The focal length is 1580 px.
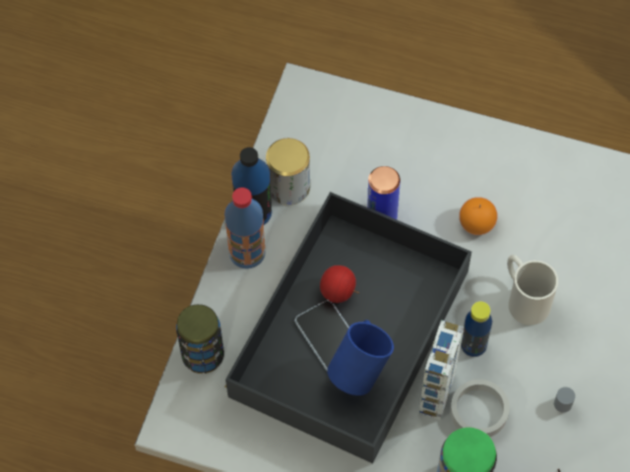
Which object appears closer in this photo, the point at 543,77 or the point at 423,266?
the point at 423,266

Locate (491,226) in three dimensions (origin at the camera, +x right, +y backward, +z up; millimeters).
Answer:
(298, -2667, 16)

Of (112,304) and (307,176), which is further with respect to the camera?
(112,304)

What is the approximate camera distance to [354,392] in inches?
98.92

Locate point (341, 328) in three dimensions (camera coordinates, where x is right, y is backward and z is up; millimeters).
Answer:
(43, -2608, -154)

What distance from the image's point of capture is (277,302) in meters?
2.600

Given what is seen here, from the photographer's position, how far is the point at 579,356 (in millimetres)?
2594

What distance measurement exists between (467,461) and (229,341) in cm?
47.4

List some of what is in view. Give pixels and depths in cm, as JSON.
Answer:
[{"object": "bottle", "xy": [476, 329], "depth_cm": 250.7}, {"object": "can", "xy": [384, 191], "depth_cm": 258.9}]

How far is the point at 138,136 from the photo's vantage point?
3545mm

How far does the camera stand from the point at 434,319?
2.624 meters

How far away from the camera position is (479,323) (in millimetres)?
2495

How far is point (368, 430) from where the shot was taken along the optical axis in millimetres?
2534

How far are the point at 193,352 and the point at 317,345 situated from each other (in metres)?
0.217

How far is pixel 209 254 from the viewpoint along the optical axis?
11.170 feet

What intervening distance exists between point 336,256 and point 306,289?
8.0 centimetres

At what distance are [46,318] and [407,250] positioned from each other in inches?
38.77
